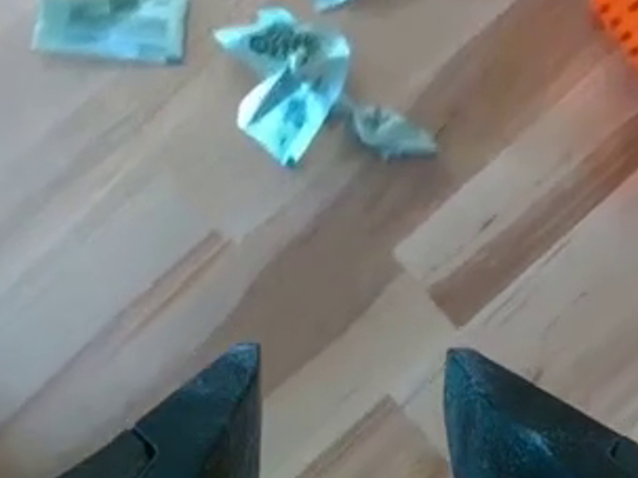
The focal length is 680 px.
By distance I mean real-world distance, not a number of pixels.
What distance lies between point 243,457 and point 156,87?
226mm

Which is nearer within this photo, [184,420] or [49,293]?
[184,420]

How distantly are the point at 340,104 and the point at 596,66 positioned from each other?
0.111 metres

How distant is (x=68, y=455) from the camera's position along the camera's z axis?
0.280 meters

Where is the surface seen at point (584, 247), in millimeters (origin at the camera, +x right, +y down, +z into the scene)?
(112, 4, 291)

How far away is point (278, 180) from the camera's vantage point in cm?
28.8

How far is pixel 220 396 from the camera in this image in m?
0.085

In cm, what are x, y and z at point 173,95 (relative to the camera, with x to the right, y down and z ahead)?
(-6.2, -6.0, 28.8)

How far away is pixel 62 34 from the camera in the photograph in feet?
0.942

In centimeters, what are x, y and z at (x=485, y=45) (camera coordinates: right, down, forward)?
(7.0, -8.2, 29.3)

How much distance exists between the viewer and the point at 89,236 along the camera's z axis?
28.5 cm

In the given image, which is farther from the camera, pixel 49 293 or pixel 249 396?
pixel 49 293

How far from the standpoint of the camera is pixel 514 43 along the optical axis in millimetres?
294

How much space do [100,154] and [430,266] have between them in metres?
0.147

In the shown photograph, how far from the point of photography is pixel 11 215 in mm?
284

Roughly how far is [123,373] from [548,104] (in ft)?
0.697

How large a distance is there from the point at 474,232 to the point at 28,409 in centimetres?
20.2

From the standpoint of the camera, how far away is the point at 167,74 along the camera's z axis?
28.9 cm

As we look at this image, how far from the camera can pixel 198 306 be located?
28.5 centimetres

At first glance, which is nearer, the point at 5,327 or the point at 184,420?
the point at 184,420

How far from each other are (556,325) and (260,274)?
12.7 centimetres
